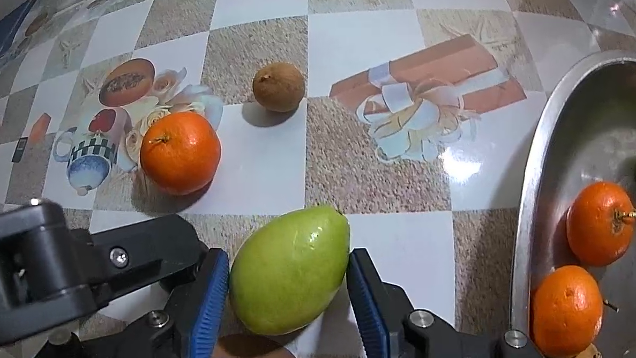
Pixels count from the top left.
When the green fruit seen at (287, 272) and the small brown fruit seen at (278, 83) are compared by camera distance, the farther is the small brown fruit.
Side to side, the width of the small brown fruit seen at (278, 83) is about 1.0 inches.
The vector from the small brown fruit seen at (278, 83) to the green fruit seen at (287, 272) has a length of 3.4 inches.
